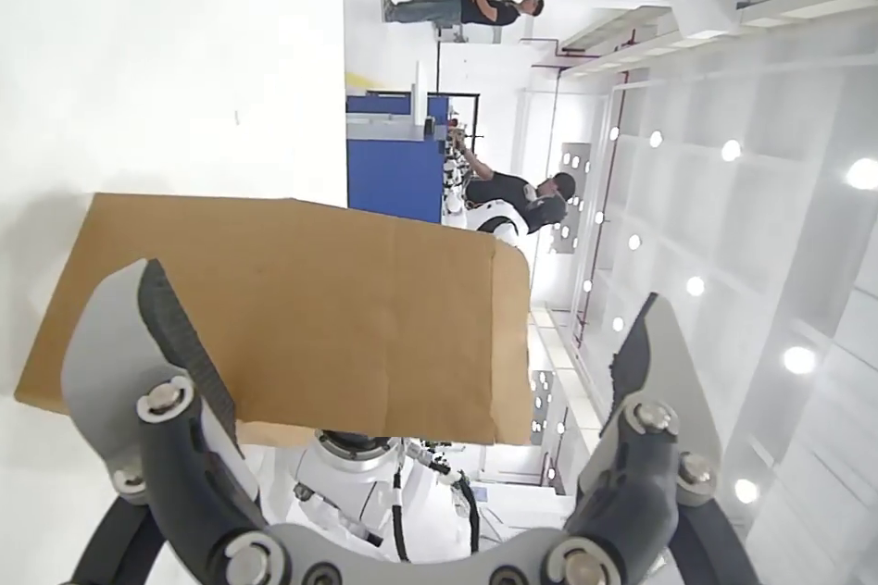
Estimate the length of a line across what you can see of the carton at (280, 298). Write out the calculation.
True size ~ 7.8 cm
Edge pixels: (271, 423), (288, 199)
Size in the image = sqrt((288 - 271)**2 + (423 - 199)**2) = 225 px
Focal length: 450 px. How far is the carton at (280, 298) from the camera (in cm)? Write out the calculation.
Depth = focal length * true size / size in the image = 450 * 7.8 / 225 = 15.6 cm
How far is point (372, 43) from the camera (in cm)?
392.5
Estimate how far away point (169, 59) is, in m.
0.208
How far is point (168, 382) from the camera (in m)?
0.080
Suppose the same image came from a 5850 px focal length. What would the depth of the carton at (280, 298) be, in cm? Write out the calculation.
Depth = focal length * true size / size in the image = 5850 * 7.8 / 225 = 202.8 cm
